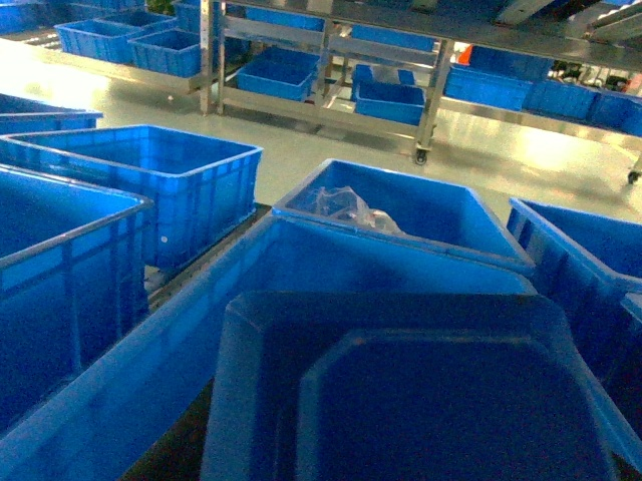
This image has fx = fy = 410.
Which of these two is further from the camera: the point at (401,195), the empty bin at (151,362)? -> point at (401,195)
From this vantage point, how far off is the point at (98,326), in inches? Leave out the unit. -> 17.3
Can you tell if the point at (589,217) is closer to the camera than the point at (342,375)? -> No.
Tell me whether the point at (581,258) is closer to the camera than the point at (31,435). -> No.
